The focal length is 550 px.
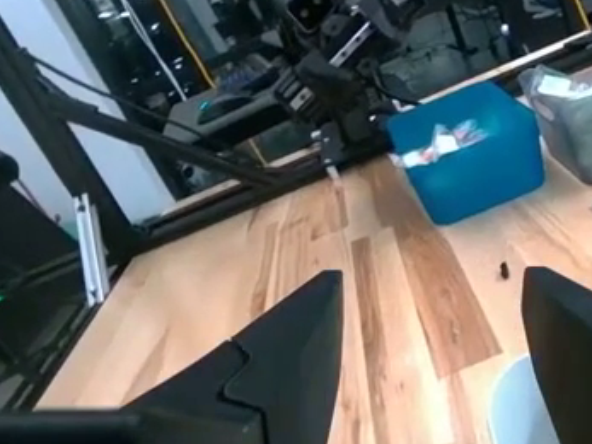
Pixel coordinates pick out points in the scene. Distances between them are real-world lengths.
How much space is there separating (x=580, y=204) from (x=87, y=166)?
629 millimetres

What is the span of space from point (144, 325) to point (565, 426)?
55.4cm

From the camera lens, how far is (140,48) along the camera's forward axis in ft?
11.712

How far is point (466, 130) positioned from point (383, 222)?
0.485 ft

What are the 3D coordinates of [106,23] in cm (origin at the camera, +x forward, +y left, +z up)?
(351.3, 113.3, 121.4)

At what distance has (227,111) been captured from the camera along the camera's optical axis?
1.215 m

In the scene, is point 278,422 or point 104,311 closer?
point 278,422

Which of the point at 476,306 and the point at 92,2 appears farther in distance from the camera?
the point at 92,2

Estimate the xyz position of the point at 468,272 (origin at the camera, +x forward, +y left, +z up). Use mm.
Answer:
(412, -133, -39)

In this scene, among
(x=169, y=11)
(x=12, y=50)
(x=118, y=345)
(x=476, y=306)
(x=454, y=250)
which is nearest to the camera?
(x=476, y=306)

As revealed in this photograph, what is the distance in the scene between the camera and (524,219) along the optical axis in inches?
17.22

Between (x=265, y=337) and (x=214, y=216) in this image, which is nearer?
(x=265, y=337)

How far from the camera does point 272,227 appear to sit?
26.50 inches

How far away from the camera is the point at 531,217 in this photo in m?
0.436

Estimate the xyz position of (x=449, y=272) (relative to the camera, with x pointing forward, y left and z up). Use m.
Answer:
(0.424, -0.121, -0.040)

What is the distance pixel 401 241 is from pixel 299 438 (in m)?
0.439

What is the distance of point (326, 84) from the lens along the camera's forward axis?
543 mm

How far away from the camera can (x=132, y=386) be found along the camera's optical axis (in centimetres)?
50.1

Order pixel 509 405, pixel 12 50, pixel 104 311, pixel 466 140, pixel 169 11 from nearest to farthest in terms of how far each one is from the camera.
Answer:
1. pixel 509 405
2. pixel 466 140
3. pixel 104 311
4. pixel 12 50
5. pixel 169 11

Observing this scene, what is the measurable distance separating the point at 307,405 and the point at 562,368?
0.040m

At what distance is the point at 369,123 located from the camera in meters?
0.731

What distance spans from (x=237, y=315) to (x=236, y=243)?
0.567 feet

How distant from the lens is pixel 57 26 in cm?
327.9
